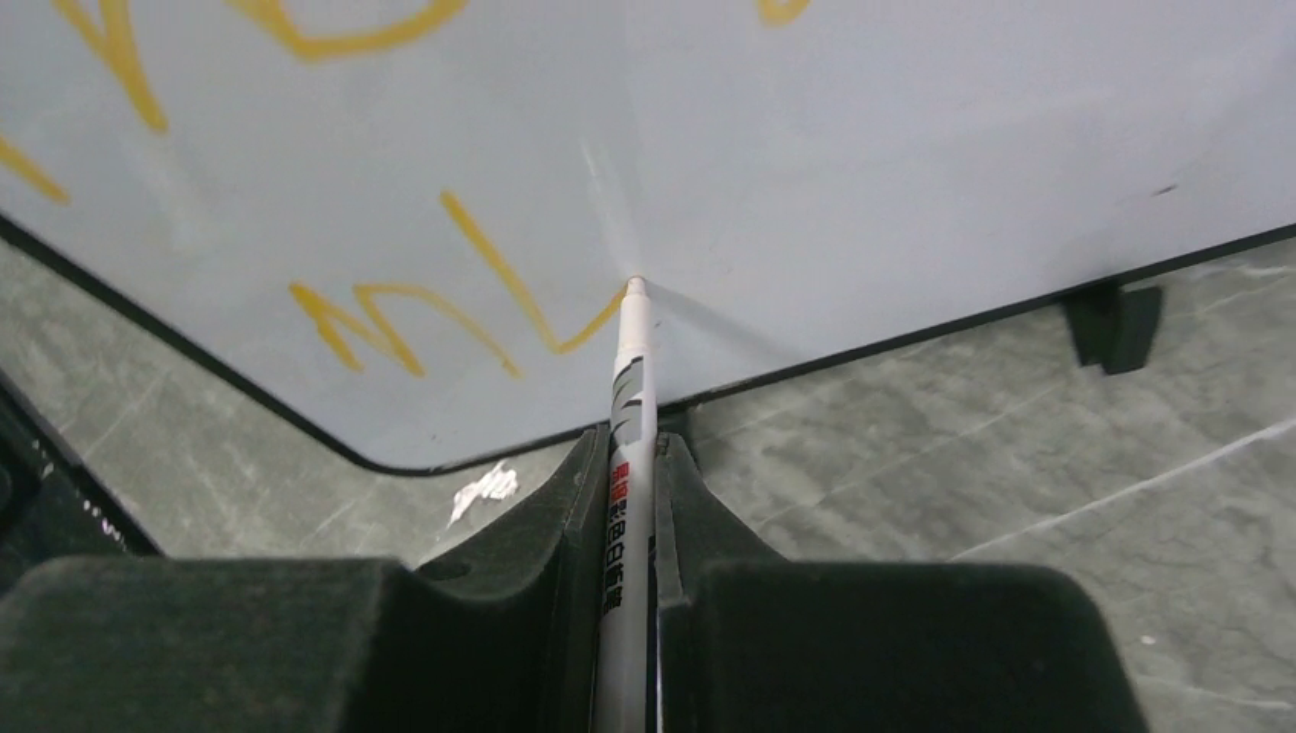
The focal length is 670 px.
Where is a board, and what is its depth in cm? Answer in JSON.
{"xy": [375, 187], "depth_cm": 14.4}
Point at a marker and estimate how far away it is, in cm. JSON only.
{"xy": [636, 428], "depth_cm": 13.8}
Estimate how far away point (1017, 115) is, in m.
0.155
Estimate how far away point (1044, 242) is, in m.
0.193
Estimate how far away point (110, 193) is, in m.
0.135
